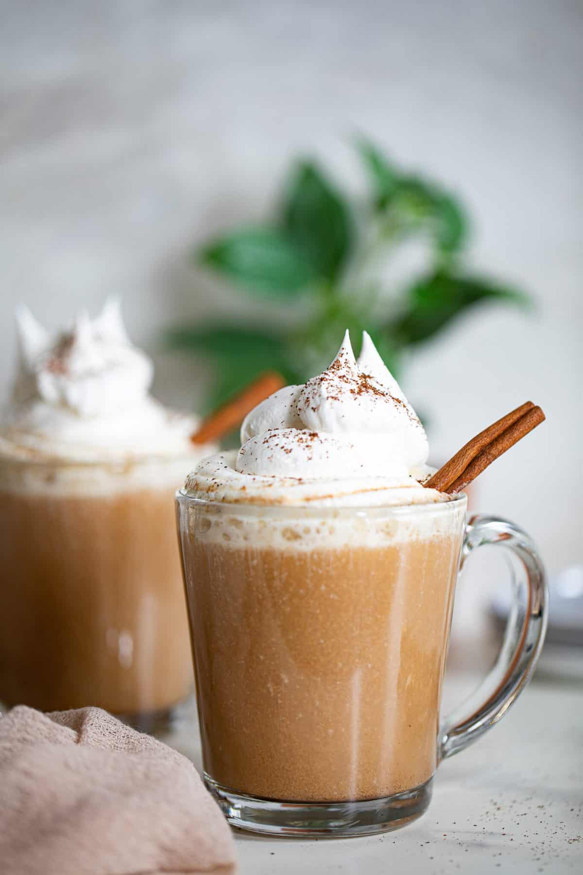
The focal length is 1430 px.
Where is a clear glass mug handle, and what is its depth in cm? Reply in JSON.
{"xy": [515, 635], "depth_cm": 47.5}
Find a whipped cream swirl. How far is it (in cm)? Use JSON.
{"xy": [326, 444], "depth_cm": 42.3}
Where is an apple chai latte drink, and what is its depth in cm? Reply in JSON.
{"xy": [328, 609], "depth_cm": 41.6}
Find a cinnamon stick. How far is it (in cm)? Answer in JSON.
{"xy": [487, 449], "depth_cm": 45.4}
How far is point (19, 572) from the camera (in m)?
0.541
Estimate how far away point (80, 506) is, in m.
0.529
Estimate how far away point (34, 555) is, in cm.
53.6
